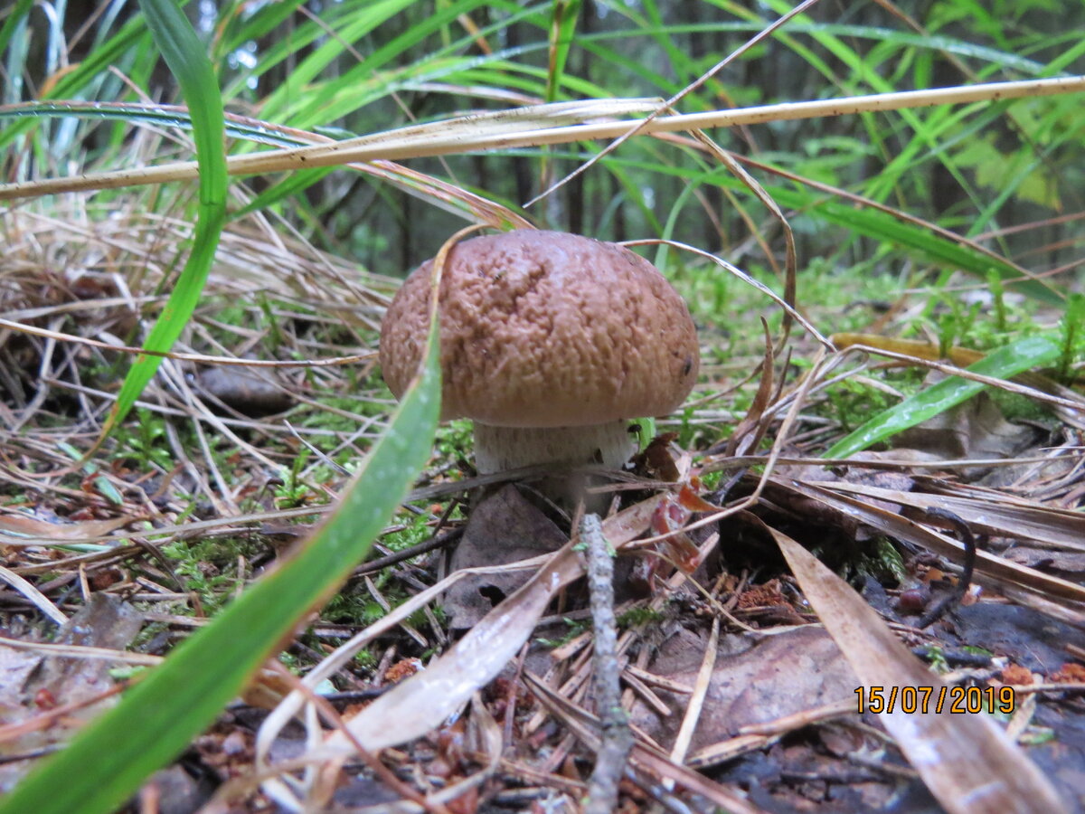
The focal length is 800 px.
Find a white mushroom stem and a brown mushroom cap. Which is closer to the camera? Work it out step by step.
White mushroom stem: pixel (551, 445), depth ≈ 18.6 cm
Brown mushroom cap: pixel (547, 333), depth ≈ 15.9 cm
Compare the depths: 15.9 < 18.6
Closer: brown mushroom cap
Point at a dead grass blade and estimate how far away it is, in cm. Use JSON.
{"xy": [482, 648], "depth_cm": 13.3}
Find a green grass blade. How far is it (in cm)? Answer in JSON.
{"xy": [948, 392], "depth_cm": 20.9}
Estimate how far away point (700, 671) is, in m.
0.14
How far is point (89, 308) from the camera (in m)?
0.29
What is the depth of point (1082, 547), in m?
0.16
